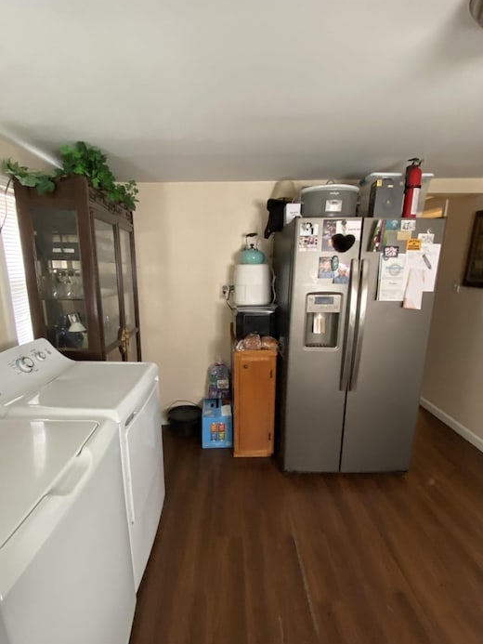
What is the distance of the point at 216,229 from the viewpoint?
8.85 feet

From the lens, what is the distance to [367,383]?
84.0 inches

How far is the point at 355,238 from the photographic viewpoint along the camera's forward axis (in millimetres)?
1988

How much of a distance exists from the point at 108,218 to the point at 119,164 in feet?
1.33

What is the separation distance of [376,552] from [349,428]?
2.41ft

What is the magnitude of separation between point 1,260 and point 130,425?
1214 mm

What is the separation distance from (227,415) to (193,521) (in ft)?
2.86

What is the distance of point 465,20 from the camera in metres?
0.98

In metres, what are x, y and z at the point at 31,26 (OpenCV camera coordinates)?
(-0.60, -0.82, 0.92)

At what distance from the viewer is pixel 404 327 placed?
2091 mm

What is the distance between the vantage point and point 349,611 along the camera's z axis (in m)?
1.31

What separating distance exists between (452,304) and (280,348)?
1.83m

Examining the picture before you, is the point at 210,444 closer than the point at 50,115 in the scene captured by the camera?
No

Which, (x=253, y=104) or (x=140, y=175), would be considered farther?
(x=140, y=175)

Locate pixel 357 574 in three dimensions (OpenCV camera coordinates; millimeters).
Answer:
(568, 1255, 1479)

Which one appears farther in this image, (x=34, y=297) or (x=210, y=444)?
(x=210, y=444)

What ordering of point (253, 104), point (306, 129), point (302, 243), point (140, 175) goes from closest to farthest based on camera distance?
1. point (253, 104)
2. point (306, 129)
3. point (302, 243)
4. point (140, 175)

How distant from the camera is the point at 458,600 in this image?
1.39 metres

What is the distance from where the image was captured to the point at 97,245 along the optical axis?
75.9 inches

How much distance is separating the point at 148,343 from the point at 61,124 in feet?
5.64

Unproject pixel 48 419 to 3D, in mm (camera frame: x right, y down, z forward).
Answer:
(-729, 371, 1107)

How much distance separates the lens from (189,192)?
2.65m

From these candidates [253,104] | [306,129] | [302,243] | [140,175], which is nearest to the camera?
[253,104]
